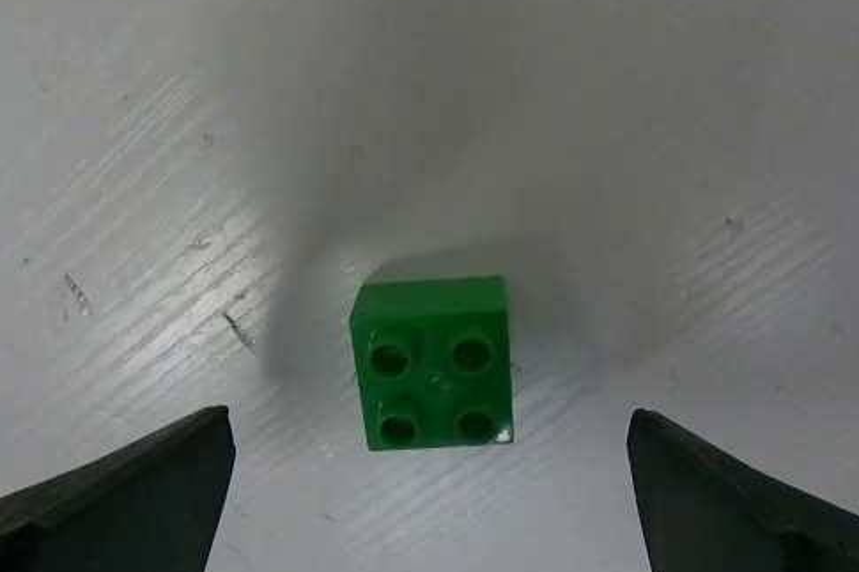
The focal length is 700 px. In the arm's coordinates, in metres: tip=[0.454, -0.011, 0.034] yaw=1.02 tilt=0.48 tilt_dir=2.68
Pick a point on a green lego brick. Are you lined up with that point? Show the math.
Green lego brick: at (429, 339)
Going straight down, the gripper lands at: (427, 427)
Gap right in the image ≈ 0.002 m
Gap up in the image ≈ 0.022 m
Image right, in the arm's axes = (cos(yaw), sin(yaw)) = (cos(1.02), sin(1.02)) = (0.523, 0.852)
Image up, in the arm's axes = (-sin(yaw), cos(yaw)) = (-0.852, 0.523)
Move = gap right × image right + gap up × image up = 0.002 × (0.523, 0.852) + 0.022 × (-0.852, 0.523) = (-0.018, 0.013) m
Target = tip + move = (0.454, -0.011) + (-0.018, 0.013) = (0.436, 0.002) m
Length of the move = √((-0.018)² + 0.013²) = 0.022 m
Lined up (within 0.02 m)? 0.022 ≥ 0.02, so no
